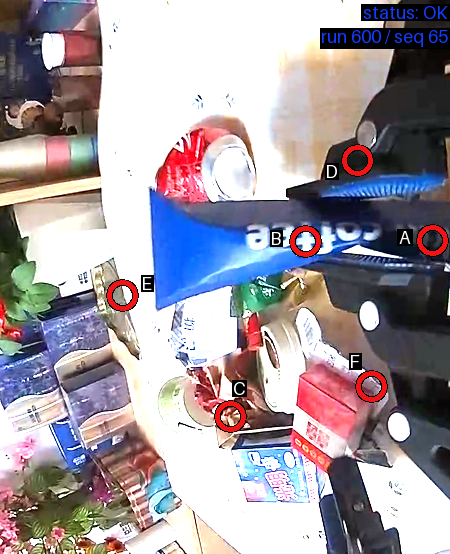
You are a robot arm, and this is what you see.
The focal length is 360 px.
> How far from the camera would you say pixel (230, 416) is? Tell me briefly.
37.1 centimetres, roughly.
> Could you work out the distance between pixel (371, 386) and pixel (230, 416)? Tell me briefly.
My estimate is 18.5 centimetres.
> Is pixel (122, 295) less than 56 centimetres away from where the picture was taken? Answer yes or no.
no
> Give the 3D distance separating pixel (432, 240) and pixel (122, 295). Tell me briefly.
Best guess: 69.1 centimetres.
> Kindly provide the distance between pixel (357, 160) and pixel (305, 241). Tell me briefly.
I get 2.5 centimetres.
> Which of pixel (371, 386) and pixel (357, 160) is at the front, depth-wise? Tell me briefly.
Pixel (357, 160), I think.
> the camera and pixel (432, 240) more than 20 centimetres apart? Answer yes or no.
no
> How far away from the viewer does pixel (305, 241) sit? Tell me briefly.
Somewhere near 9.1 centimetres.
